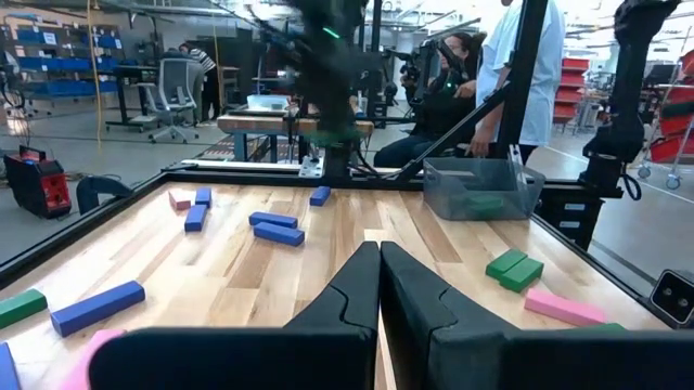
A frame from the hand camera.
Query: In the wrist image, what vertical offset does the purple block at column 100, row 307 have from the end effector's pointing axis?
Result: 6.4 inches down
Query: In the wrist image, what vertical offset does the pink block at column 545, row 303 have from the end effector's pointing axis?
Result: 7.3 inches down
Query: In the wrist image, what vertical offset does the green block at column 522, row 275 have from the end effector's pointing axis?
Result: 7.3 inches down
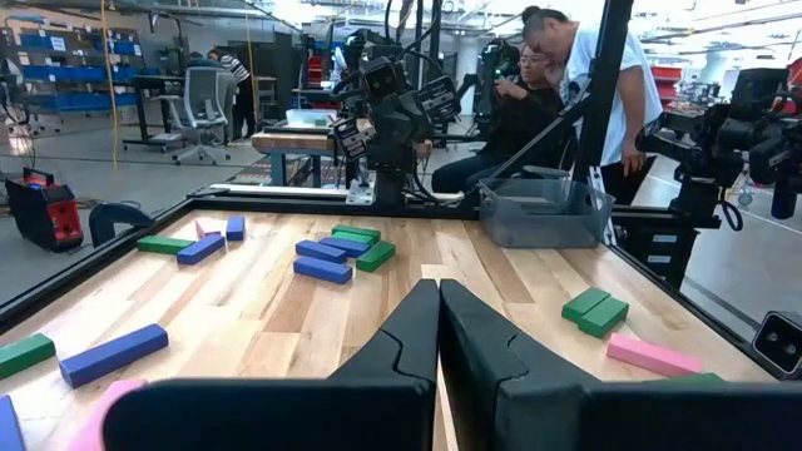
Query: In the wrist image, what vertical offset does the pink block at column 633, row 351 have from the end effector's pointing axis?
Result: 7.3 inches down
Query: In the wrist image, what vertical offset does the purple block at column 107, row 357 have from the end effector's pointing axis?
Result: 6.4 inches down
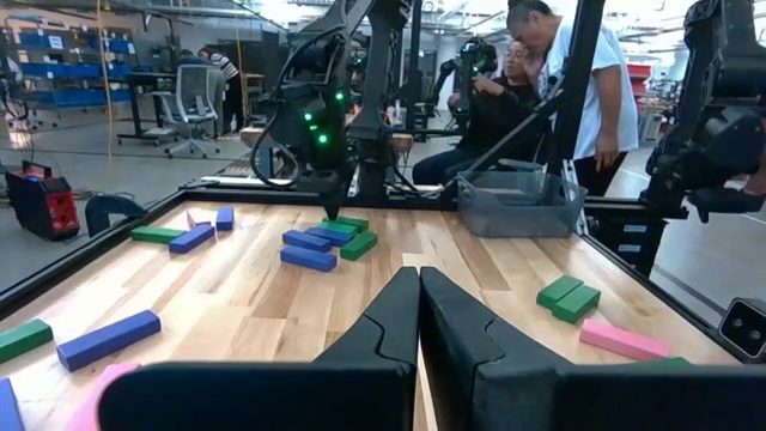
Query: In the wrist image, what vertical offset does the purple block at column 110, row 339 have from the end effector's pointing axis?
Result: 6.4 inches down
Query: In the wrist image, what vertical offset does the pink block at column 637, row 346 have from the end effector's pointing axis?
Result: 7.4 inches down
